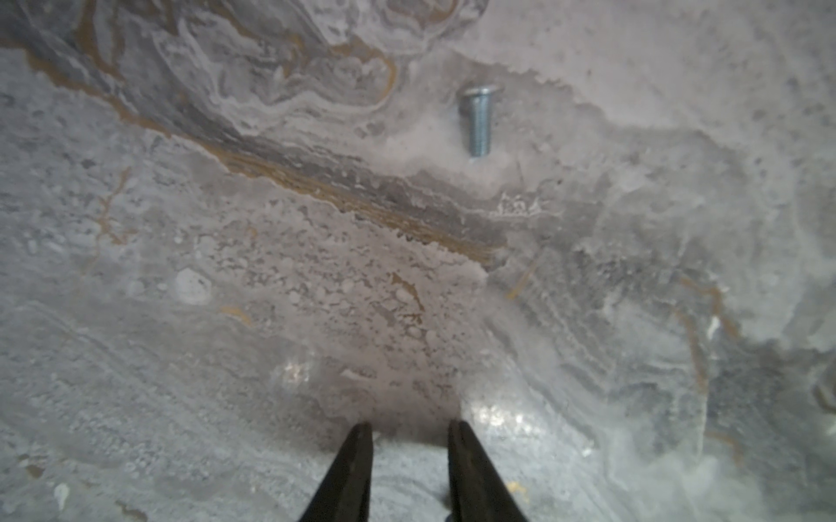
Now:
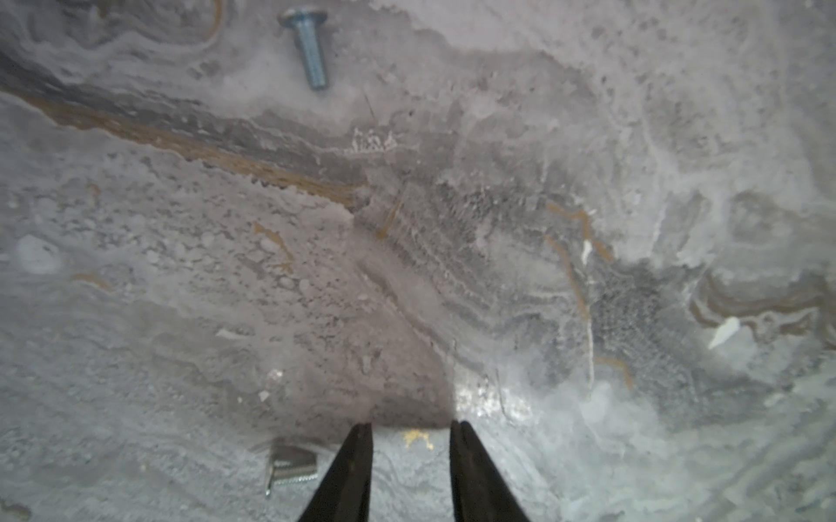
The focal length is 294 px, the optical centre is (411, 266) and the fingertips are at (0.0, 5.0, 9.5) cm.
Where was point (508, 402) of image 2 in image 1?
[610, 466]
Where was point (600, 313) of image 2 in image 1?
[718, 389]
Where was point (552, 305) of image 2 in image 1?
[670, 376]
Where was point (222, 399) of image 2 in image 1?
[336, 434]
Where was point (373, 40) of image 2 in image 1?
[533, 111]
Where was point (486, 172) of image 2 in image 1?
[624, 243]
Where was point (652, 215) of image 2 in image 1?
[788, 297]
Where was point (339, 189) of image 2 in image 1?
[479, 248]
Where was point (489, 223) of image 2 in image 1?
[620, 292]
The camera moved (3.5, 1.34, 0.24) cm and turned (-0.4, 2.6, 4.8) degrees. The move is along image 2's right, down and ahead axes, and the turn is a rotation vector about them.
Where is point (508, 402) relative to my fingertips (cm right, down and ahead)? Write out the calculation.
In image 1: (610, 466)
Lens distortion: small
Corrected for the turn = (610, 466) rotated by (0.4, -2.6, -4.8) degrees = (605, 441)
Disparity in x = 605 − 508 = 97 px
Pixels from centre = 605 − 411 = 194 px
Depth = (focal length × move right − pixels from centre × move ahead) / disparity = (294 × 3.5 − 194 × 0.24) / 97 = (1029 − 46.56) / 97 = 982.44 / 97 = 10.1 cm
Right of the camera ≈ 3.3 cm
Down from the camera ≈ 4.4 cm
From the fingertips = (right, down, depth) − fingertips = (3.3, 4.4, 10.1) − (0.0, 5.0, 9.5) = (3.3, -0.6, 0.6) cm
Between the fingers? maybe
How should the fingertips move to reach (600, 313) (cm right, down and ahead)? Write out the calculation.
In image 1: (718, 389)
Lens distortion: small
Corrected for the turn = (718, 389) rotated by (0.4, -2.6, -4.8) degrees = (699, 357)
Disparity in x = 699 − 600 = 99 px
Pixels from centre = 699 − 411 = 288 px
Depth = (focal length × move right − pixels from centre × move ahead) / disparity = (294 × 3.5 − 288 × 0.24) / 99 = (1029 − 69.12) / 99 = 959.88 / 99 = 9.7 cm
Right of the camera ≈ 6.3 cm
Down from the camera ≈ 1.4 cm
From the fingertips = (right, down, depth) − fingertips = (6.3, 1.4, 9.7) − (0.0, 5.0, 9.5) = (6.3, -3.6, 0.2) cm
Between the fingers? no
